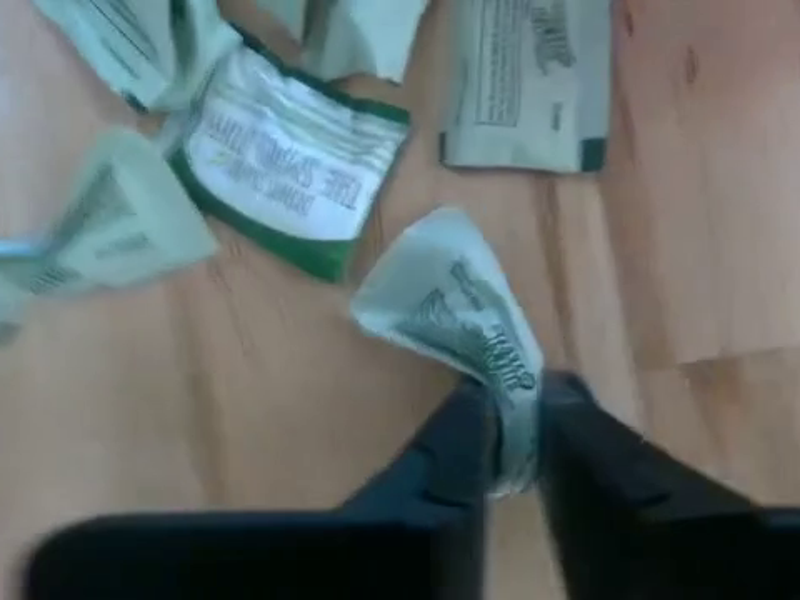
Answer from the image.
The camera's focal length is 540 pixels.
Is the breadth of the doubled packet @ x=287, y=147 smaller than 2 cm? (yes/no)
No
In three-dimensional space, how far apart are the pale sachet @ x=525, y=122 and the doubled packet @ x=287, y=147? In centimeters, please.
4.6
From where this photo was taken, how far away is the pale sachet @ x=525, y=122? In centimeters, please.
10.2
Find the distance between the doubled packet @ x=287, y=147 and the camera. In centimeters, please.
10.3
